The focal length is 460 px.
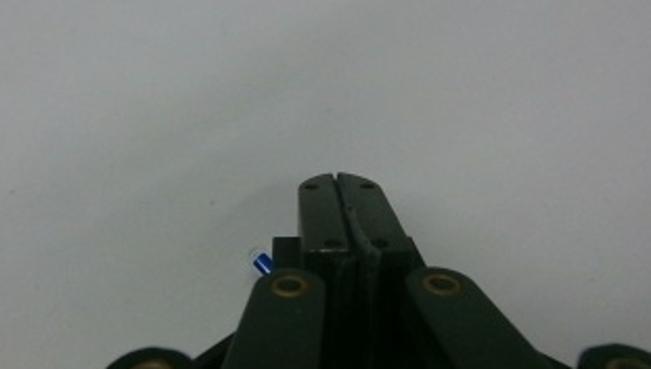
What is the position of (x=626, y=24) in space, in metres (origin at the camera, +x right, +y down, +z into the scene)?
(0.087, -0.046, 0.136)

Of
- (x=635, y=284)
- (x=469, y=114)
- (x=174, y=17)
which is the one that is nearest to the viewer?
(x=635, y=284)

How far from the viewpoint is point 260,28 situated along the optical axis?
14.9 centimetres

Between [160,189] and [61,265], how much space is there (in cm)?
3.4

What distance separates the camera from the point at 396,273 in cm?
7.1

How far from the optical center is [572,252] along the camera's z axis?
4.44 inches

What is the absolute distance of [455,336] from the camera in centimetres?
5.5

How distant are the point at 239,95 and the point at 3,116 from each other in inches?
3.25

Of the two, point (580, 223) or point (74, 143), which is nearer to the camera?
point (580, 223)

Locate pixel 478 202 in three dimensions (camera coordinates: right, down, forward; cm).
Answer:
(3.9, 0.5, 12.0)

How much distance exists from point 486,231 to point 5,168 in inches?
5.71

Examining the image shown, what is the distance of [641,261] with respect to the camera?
11.1 cm

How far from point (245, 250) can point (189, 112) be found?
49mm

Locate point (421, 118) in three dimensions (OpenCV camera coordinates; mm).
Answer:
(27, -19, 131)

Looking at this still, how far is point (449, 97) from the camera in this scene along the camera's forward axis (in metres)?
0.13

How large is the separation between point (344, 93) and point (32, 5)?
12.7 cm

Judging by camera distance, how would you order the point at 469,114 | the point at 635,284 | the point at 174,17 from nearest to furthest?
1. the point at 635,284
2. the point at 469,114
3. the point at 174,17

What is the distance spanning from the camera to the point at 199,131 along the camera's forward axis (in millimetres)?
136

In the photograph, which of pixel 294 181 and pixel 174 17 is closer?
pixel 294 181

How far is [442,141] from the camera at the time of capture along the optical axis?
0.417 feet

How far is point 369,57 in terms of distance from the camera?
140 millimetres

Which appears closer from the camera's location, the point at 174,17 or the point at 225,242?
the point at 225,242

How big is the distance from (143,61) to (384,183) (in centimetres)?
9.0
